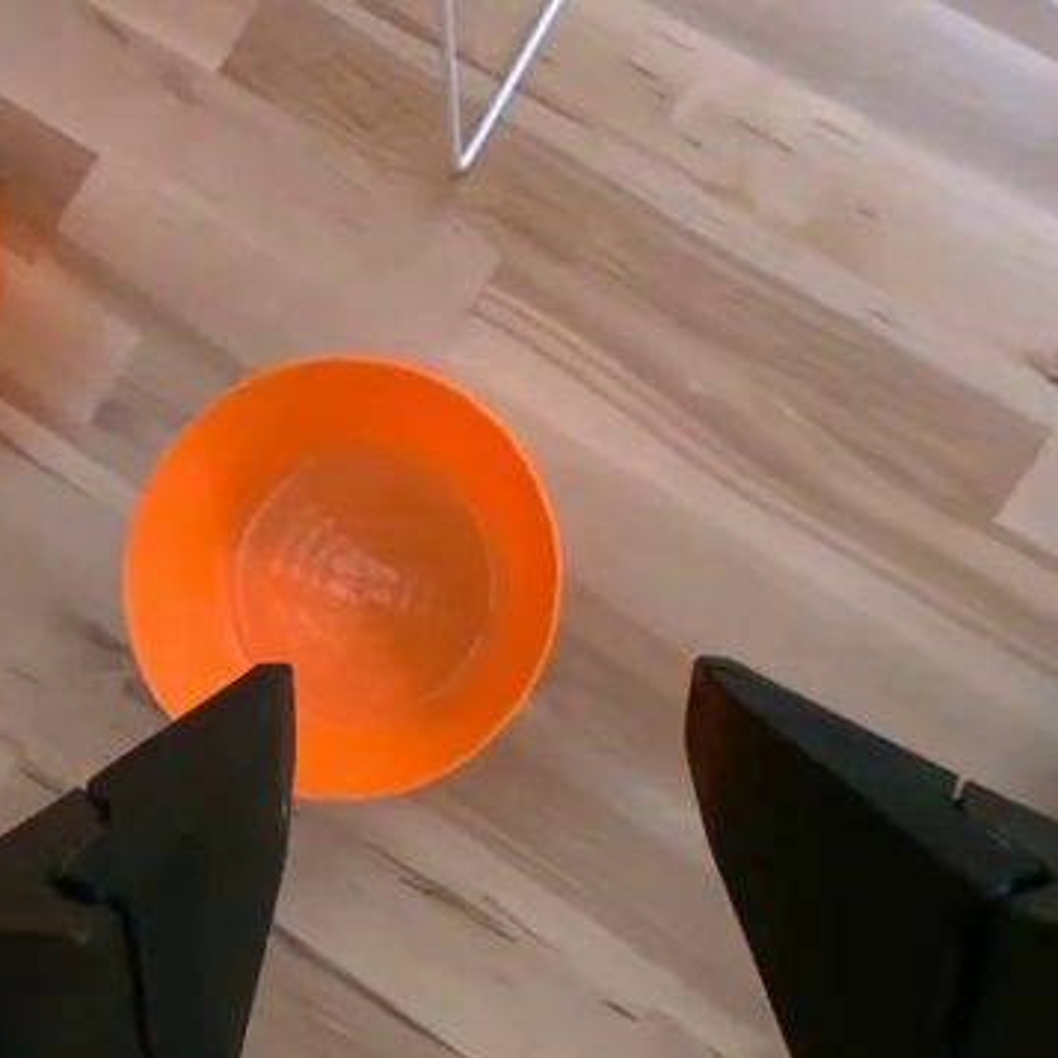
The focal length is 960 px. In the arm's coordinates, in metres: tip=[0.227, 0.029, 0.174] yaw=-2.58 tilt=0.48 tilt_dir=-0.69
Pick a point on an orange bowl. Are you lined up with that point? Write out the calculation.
Orange bowl: at (345, 579)
Going straight down, the gripper lands at: (544, 658)
Gap right in the image ≈ -0.062 m
Gap up in the image ≈ 0.023 m
Image right, in the arm's axes = (cos(yaw), sin(yaw)) = (cos(-2.58), sin(-2.58)) = (-0.846, -0.533)
Image up, in the arm's axes = (-sin(yaw), cos(yaw)) = (0.533, -0.846)
Move = gap right × image right + gap up × image up = -0.062 × (-0.846, -0.533) + 0.023 × (0.533, -0.846) = (0.065, 0.014) m
Target = tip + move = (0.227, 0.029) + (0.065, 0.014) = (0.292, 0.043) m
Distance to move = √(0.065² + 0.014²) = 0.066 m
Lined up (within 0.02 m)? 0.066 ≥ 0.02, so no
